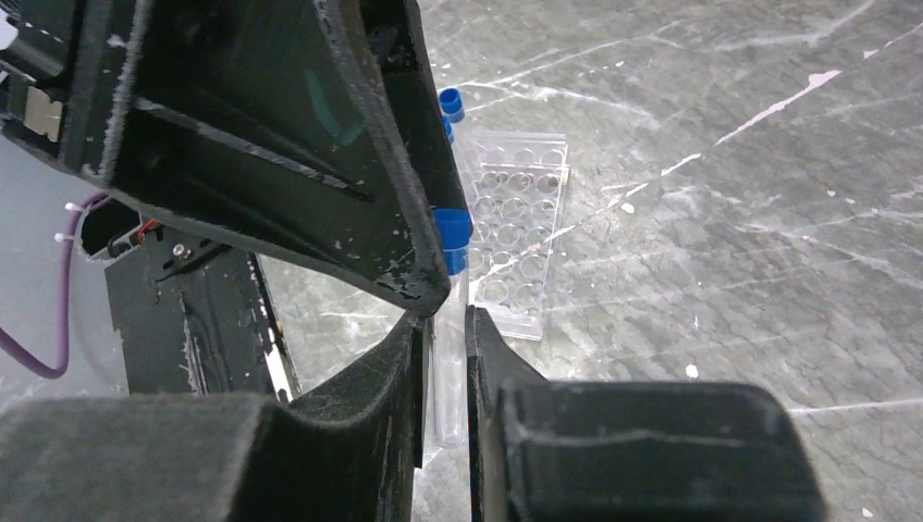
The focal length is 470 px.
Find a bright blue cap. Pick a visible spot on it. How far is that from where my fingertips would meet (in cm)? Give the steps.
Where the fingertips would meet: at (451, 318), depth: about 14.9 cm
Bright blue cap: at (450, 97), depth: about 28.1 cm
Ahead = object depth - fingertip depth = 28.1 - 14.9 = 13.2 cm
Right of the fingertips: about -0.6 cm
Down from the fingertips: about -11.5 cm
Straight-line distance = sqrt(ahead^2 + right^2 + down^2) = sqrt(13.2^2 + (-0.6)^2 + (-11.5)^2) = 17.5 cm
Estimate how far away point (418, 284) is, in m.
0.12
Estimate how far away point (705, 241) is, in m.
0.30
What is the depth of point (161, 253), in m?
0.39
